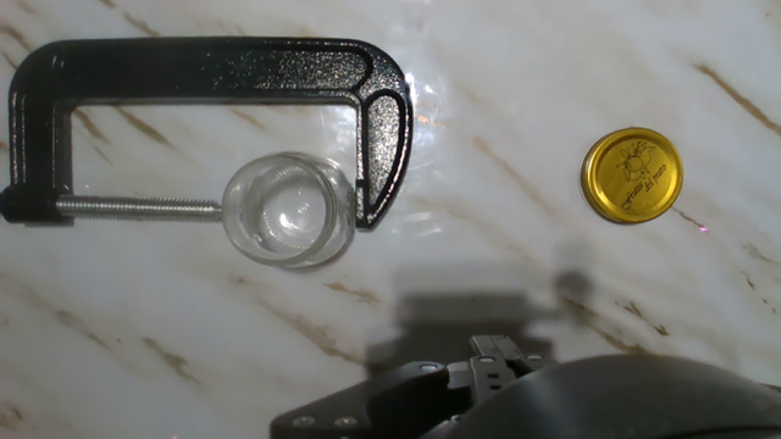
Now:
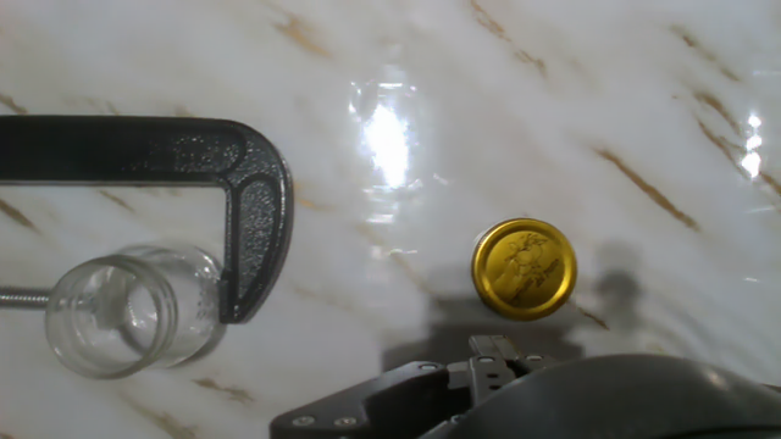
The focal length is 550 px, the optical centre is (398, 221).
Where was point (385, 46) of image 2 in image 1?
out of view
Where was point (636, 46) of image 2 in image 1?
out of view
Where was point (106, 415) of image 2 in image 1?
[243, 317]
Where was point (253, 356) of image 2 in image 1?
[377, 261]
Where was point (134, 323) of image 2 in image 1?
[270, 232]
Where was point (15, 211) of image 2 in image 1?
[151, 130]
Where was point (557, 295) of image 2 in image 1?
[665, 198]
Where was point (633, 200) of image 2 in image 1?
[730, 111]
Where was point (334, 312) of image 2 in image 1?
[452, 220]
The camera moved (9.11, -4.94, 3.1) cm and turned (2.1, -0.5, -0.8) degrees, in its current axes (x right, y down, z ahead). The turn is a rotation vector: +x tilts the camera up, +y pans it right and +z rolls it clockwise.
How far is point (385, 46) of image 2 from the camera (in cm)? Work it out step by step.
Same point in image 1: out of view, so can't triangulate
Estimated depth: about 39.0 cm
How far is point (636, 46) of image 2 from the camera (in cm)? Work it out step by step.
Same point in image 1: out of view, so can't triangulate
Estimated depth: about 38.8 cm
